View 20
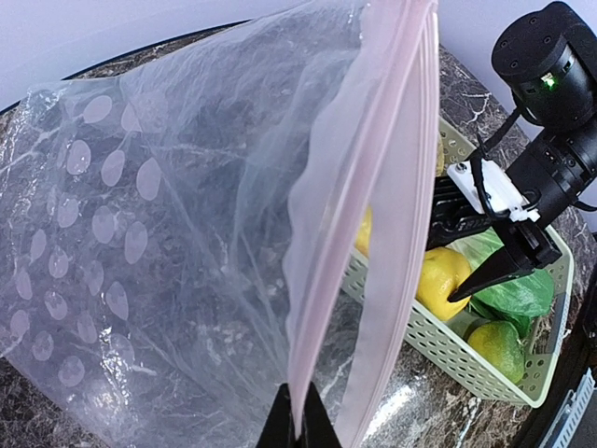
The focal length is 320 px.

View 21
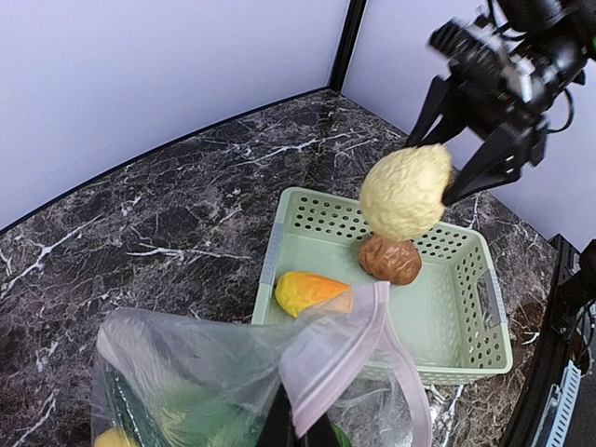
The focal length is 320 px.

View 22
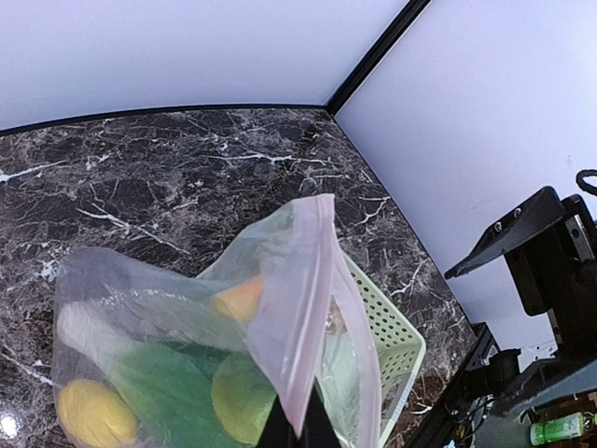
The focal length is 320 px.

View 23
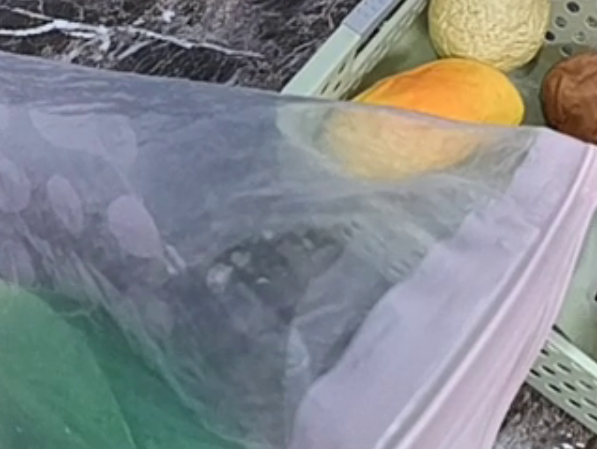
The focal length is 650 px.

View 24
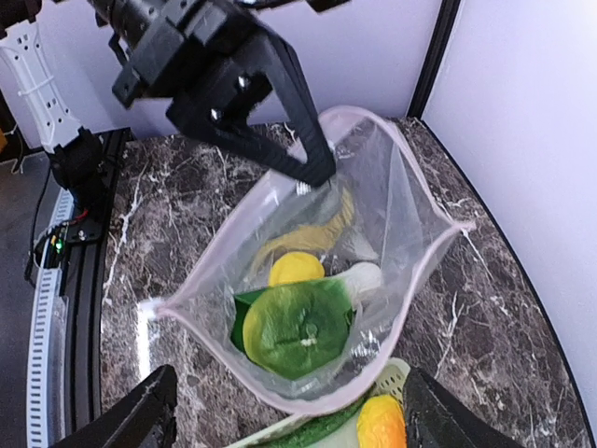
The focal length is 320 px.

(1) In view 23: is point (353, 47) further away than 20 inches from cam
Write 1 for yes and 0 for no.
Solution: 0
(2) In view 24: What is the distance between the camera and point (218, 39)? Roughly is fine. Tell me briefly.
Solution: That's 4 inches.
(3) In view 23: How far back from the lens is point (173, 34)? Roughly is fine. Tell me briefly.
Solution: I'd say 14 inches.
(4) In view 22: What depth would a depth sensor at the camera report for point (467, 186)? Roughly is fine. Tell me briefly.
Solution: The depth is 26 inches.
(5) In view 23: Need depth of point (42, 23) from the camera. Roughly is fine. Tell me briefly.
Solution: I'd say 14 inches.
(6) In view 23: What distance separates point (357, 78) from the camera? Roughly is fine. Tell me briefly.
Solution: It's about 13 inches away.
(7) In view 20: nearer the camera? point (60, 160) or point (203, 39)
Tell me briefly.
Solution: Point (60, 160) sits closer.
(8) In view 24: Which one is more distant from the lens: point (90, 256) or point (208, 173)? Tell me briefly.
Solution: My answer is point (208, 173).
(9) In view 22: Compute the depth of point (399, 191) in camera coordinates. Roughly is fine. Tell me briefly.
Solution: It's 32 inches away.
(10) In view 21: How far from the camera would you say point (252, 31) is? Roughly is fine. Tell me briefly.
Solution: It's roughly 22 inches from the lens.
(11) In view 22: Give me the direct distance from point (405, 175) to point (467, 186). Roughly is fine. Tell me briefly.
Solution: It's about 7 inches.
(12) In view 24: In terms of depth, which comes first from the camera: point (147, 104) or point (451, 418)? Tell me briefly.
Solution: Closer: point (451, 418)
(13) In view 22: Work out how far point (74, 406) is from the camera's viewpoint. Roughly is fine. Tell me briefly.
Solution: Depth: 8 inches.
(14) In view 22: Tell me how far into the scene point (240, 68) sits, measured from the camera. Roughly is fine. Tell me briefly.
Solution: Around 23 inches.
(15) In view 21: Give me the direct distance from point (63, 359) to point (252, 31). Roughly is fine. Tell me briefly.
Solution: It comes to 25 inches.
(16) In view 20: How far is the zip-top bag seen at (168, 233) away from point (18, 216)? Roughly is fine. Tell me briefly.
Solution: It's about 7 inches.
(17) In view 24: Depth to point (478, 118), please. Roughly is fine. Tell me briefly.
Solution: 23 inches or so.
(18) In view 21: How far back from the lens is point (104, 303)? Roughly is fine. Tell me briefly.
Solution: About 13 inches from the camera.
